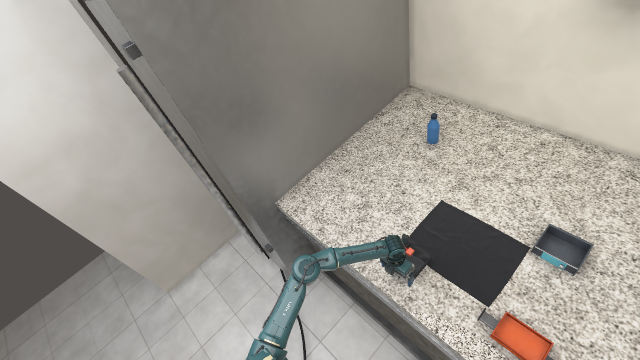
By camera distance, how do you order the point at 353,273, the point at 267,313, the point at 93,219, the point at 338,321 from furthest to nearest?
the point at 267,313
the point at 338,321
the point at 93,219
the point at 353,273

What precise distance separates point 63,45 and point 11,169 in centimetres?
64.9

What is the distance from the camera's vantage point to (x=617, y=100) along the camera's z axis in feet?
4.377

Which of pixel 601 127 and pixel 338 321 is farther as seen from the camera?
pixel 338 321

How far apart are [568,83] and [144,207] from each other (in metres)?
2.435

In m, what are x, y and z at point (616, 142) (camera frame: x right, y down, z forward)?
(1.331, -0.168, 1.441)

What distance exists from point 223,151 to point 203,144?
0.324 ft

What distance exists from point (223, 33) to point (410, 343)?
188.7 centimetres

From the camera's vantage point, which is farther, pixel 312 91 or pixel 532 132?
pixel 532 132

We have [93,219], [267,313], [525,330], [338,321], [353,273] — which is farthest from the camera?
[267,313]

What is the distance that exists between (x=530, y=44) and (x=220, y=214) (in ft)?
7.449

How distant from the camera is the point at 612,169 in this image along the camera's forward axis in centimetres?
141.6

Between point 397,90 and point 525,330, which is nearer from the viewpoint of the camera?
point 525,330

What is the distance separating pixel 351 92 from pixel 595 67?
1050 millimetres

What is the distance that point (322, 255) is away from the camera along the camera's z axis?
3.276 feet

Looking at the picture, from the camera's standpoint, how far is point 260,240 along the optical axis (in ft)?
7.117

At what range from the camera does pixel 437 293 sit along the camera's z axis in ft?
4.079

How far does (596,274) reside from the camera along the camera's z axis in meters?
1.165

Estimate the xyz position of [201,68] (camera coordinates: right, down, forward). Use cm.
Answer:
(-41.6, -39.1, 112.6)

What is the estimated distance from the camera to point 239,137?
136.9 cm

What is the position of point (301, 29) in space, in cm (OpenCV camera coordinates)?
(-7.7, -62.8, 133.9)

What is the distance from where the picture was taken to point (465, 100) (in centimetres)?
188.1

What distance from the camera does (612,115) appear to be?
54.45 inches
